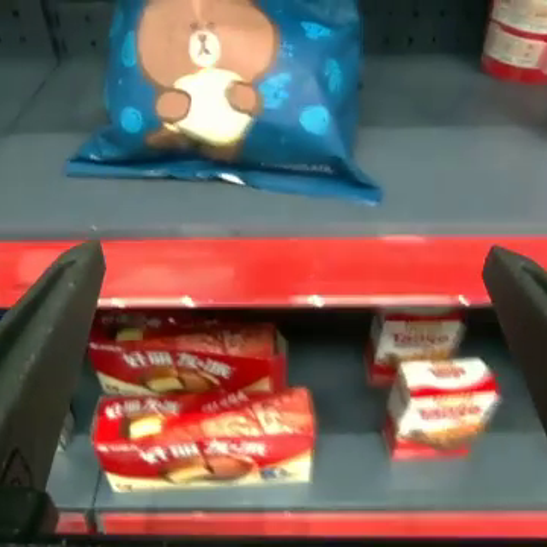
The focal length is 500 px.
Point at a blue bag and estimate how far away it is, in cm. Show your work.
Pixel: (231, 98)
Opposite edges: (106, 78), (355, 101)
Span in the image = sqrt((355 - 106)^2 + (101 - 78)^2) = 250 px
True span: about 15.9 cm
Distance = focal length * true span / span in the image = 500 * 15.9 / 250 = 31.8 cm
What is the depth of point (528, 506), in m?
0.595
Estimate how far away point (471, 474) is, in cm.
61.9
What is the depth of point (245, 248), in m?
0.295
